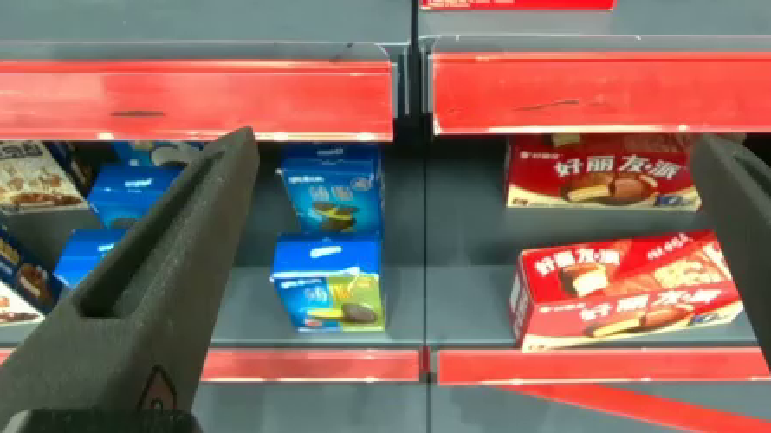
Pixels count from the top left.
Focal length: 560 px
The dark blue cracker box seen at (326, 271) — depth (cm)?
The dark blue cracker box seen at (326, 271) sits about 47 cm away.

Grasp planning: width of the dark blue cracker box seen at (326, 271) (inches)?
Just about 4 in.

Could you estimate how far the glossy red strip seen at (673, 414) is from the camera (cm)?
I'd estimate 85 cm.

